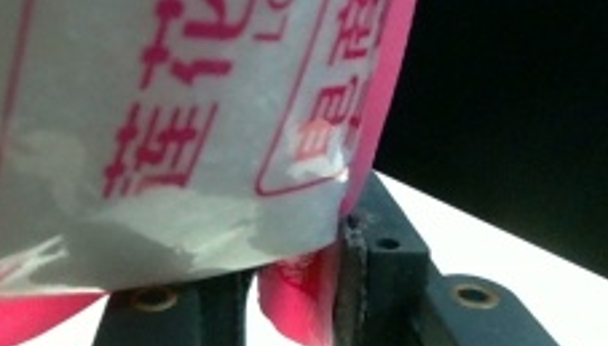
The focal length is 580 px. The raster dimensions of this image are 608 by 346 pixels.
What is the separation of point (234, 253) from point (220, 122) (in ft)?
0.069

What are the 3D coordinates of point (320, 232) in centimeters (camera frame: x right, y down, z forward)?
(0.2, 0.8, 7.9)

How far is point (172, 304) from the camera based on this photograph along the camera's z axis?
70 mm

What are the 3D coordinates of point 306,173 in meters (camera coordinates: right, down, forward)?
(0.000, 0.000, 0.071)

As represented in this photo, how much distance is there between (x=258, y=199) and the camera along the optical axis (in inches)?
2.72

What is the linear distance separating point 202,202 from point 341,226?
0.080 ft

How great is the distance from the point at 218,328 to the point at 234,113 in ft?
0.111

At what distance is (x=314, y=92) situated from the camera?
0.212 ft

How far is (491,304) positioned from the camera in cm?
7.6

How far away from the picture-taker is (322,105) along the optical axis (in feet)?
0.219

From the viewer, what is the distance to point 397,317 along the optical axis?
0.081m

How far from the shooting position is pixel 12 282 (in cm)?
5.8

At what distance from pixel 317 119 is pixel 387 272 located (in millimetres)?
24

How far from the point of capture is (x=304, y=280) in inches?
3.56

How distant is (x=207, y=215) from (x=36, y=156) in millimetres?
22

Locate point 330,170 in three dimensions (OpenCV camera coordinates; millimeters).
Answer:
(3, 0, 74)

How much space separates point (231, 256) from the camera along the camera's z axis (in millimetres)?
73
